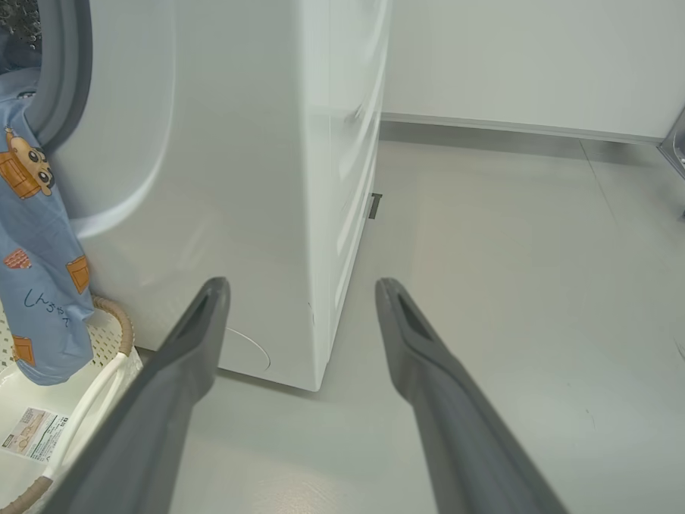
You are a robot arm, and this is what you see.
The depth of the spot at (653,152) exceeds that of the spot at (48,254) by 66.2cm.
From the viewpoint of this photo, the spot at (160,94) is 22.0cm away.
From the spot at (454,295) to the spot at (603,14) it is 57.3cm.
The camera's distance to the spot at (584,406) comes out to 47.4cm.
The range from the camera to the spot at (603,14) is 72.1cm.
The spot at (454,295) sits 60.8cm from the camera.
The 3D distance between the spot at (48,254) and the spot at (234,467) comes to 30.0cm.
